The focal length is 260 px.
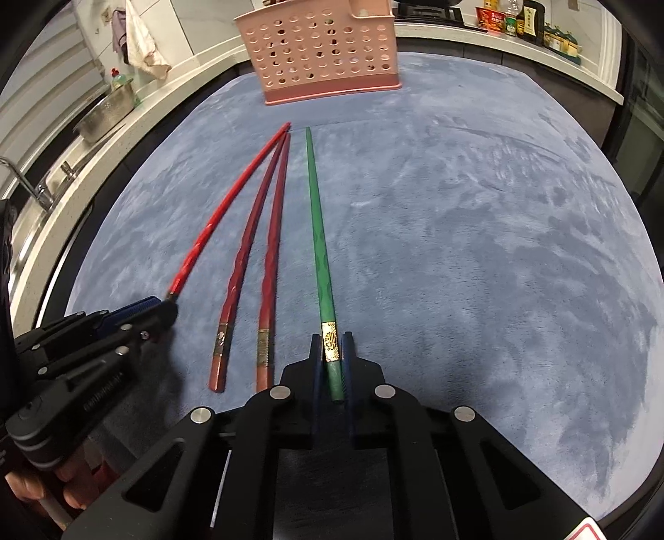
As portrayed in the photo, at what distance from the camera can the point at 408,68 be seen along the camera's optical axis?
294mm

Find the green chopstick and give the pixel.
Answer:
(317,232)

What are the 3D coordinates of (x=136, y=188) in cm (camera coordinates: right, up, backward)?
(-28.4, 13.0, -27.2)

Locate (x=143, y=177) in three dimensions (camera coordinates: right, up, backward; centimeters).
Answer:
(-28.3, 15.1, -28.3)

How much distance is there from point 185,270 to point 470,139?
26.2 cm

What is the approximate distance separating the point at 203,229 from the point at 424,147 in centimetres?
19.2

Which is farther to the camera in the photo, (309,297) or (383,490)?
(309,297)

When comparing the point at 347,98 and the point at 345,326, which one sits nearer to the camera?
the point at 345,326

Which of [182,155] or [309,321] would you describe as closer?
[309,321]

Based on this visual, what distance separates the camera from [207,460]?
48 mm

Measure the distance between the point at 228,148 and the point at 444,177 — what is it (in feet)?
0.739

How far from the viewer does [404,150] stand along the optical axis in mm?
186

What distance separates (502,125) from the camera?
0.190 meters

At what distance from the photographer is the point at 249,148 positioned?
0.232m

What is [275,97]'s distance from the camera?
10.92 inches

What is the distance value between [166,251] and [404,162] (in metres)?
0.208

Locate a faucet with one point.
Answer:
[43, 195]

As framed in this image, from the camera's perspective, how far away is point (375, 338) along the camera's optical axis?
4.83 inches

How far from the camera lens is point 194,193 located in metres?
0.216

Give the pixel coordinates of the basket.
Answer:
(319, 54)

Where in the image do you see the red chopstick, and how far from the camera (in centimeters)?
(212,223), 18.3 centimeters

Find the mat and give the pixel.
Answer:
(477, 229)
